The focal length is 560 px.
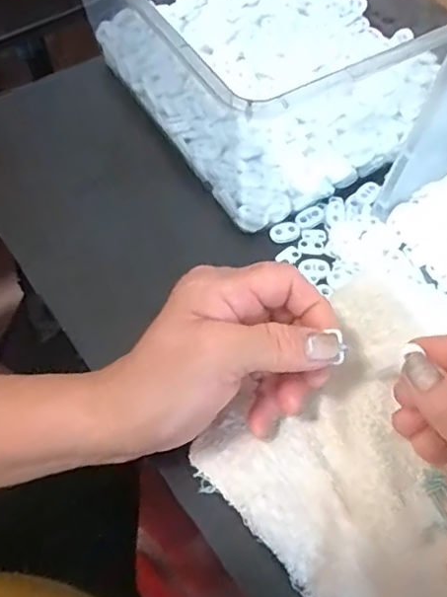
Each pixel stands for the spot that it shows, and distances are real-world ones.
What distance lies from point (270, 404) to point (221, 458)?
4.3 cm

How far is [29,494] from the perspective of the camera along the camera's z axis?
0.548m

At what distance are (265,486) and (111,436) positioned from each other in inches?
3.60

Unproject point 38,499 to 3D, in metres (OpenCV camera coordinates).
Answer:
(-0.170, 0.185, 0.547)

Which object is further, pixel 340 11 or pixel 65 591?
pixel 340 11

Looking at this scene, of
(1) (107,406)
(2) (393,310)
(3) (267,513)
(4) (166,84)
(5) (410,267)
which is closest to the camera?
(1) (107,406)

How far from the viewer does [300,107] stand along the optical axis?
0.427 m

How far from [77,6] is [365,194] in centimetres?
35.6

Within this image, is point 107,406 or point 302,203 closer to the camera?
point 107,406

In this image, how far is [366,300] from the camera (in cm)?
35.4

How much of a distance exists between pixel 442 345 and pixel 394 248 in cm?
12.6

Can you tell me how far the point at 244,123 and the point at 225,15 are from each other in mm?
154

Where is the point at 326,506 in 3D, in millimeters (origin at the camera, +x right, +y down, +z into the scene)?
(54, 107, 298)

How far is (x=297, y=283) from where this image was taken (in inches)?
11.34

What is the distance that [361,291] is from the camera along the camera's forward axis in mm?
357

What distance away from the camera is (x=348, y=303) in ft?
1.170

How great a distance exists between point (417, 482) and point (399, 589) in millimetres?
56

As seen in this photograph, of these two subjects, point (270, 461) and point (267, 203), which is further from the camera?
point (267, 203)

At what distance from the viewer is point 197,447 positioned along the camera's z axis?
12.73 inches

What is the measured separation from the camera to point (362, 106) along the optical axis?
0.435m

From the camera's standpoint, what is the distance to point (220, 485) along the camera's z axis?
314mm

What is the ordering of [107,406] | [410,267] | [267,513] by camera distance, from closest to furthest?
[107,406] → [267,513] → [410,267]

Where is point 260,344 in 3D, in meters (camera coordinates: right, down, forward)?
(0.017, 0.021, 0.262)
